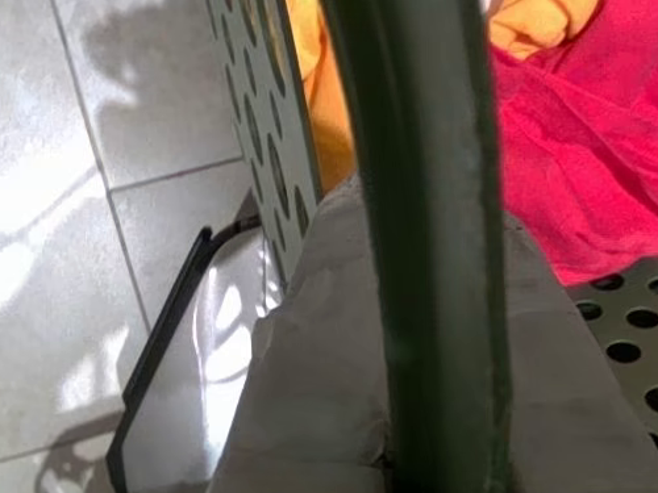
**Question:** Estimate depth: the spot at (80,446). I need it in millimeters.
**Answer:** Roughly 785mm

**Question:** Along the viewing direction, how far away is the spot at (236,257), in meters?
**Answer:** Roughly 0.526m

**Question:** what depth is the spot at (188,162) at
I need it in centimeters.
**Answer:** Roughly 77.3cm

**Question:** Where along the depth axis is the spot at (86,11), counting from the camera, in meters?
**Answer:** Roughly 0.753m

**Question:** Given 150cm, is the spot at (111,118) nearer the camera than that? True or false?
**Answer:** True

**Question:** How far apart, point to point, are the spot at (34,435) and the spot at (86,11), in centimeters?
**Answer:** Roughly 38.6cm

